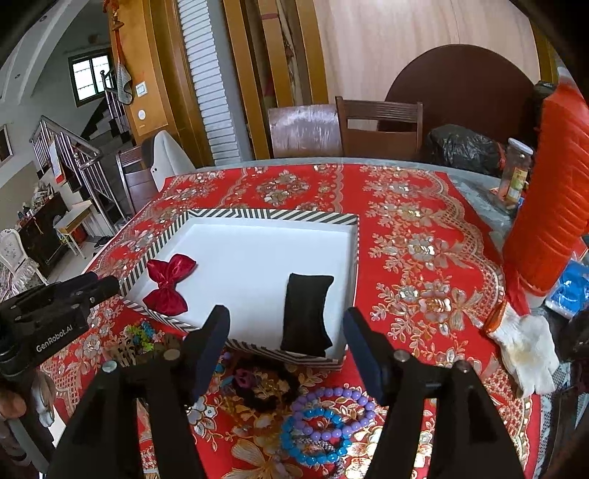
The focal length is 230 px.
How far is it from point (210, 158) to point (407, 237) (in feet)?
4.042

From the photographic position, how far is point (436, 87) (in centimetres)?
66.3

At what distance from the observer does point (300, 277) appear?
265 mm

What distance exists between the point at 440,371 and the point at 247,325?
0.223 meters

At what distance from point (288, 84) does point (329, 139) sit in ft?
1.152

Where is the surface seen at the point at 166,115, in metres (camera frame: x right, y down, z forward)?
(-0.656, -0.762, 0.966)

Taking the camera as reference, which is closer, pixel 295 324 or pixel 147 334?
pixel 295 324

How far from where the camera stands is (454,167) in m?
0.589

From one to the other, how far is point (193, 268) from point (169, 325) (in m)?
0.108

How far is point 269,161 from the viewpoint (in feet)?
2.200

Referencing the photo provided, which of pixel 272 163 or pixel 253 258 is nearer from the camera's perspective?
pixel 253 258

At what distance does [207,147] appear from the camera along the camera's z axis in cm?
117.8

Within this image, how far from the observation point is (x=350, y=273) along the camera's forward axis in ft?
0.941

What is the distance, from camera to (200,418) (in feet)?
0.571

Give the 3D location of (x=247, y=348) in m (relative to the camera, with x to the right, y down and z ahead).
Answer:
(-0.037, 0.097, 0.210)

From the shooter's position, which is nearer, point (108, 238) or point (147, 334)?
point (147, 334)

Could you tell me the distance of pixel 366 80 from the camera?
2.715 feet

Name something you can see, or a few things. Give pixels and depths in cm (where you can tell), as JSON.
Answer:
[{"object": "black scrunchie", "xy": [265, 387], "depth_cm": 19.7}, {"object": "tall orange-red ribbed container", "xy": [552, 206]}, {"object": "jar", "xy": [515, 177]}, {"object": "white work glove", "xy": [526, 343]}]
